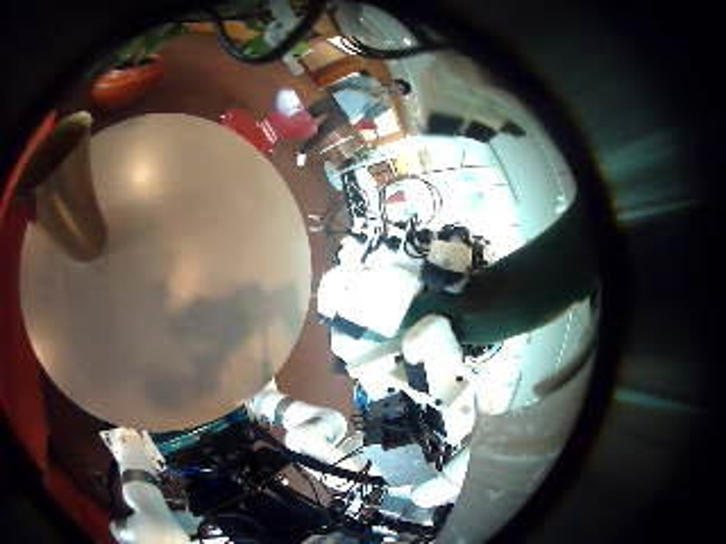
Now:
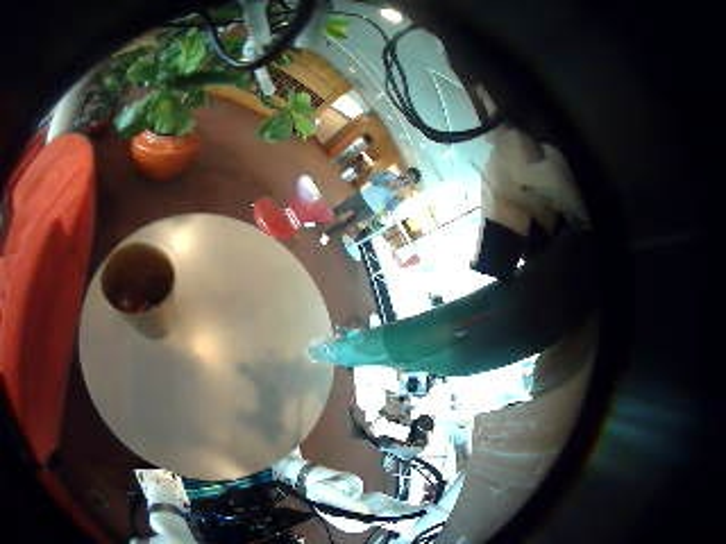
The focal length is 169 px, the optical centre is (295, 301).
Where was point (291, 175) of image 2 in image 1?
[270, 96]
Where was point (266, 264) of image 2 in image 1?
[231, 165]
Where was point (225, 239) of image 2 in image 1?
[181, 138]
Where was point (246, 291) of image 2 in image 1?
[203, 194]
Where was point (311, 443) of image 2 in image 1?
[288, 373]
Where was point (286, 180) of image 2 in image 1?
[265, 99]
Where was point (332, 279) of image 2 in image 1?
[310, 206]
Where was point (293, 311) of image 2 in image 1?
[265, 223]
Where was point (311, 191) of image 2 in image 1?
[293, 104]
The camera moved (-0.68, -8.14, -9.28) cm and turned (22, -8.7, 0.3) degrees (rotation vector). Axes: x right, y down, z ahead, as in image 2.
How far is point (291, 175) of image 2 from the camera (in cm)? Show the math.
Same point in image 1: (270, 96)
Lens distortion: too large to triangulate
Depth by eye ≈ 288.0 cm
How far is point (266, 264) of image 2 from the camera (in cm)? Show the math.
Same point in image 1: (231, 165)
Lens distortion: too large to triangulate
Depth by eye ≈ 66.2 cm
